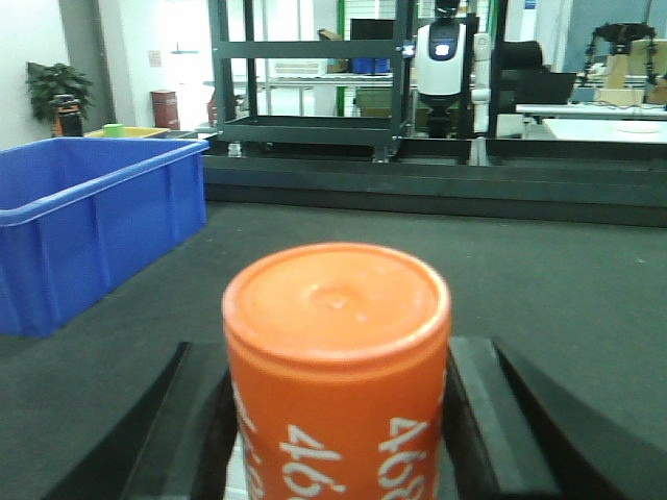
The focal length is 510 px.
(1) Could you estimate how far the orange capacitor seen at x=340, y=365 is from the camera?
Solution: I'd estimate 8.3 centimetres.
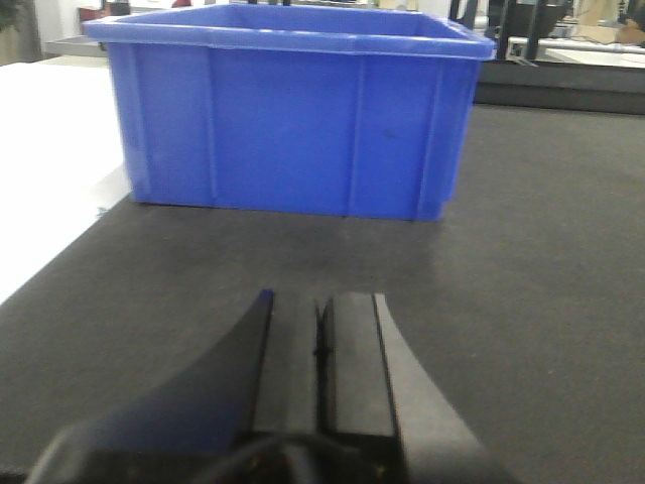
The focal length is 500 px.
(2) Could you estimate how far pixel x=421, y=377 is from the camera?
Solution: I'd estimate 9.0 centimetres.
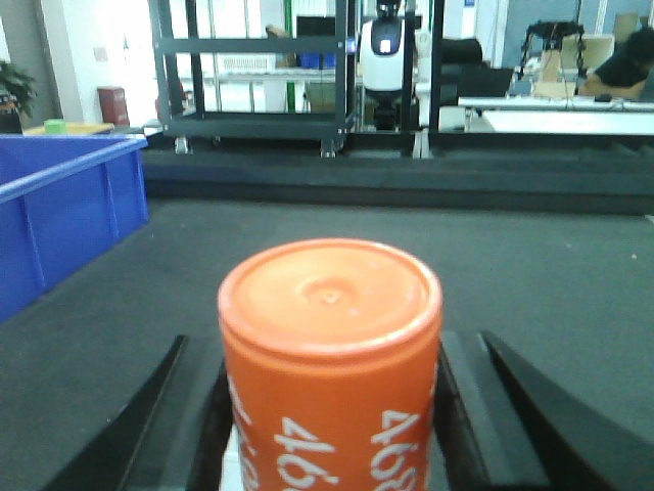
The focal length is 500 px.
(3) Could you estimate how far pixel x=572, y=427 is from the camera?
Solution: I'd estimate 7.5 centimetres.
